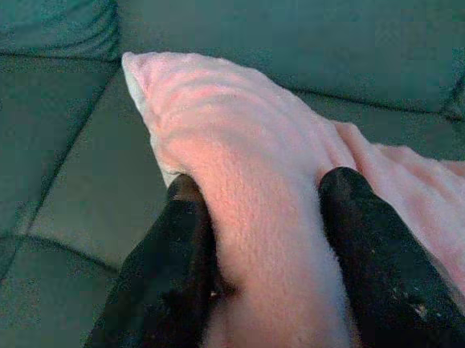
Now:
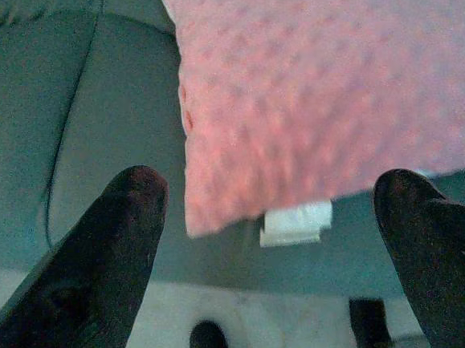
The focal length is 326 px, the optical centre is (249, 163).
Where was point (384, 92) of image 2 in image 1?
out of view
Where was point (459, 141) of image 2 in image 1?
out of view
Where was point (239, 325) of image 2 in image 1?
out of view
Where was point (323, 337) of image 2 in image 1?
out of view
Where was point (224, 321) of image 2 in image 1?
out of view
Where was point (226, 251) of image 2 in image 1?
out of view
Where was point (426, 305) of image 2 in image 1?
on the gripper
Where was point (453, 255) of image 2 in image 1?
on the gripper
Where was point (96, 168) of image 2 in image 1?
out of view
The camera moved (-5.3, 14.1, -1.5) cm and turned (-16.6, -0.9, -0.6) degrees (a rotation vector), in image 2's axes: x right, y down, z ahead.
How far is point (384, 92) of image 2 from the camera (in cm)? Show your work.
In image 1: out of view, so can't triangulate
Depth ≈ 20.2 cm
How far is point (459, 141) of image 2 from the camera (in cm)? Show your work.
In image 1: out of view, so can't triangulate
Depth ≈ 20.1 cm
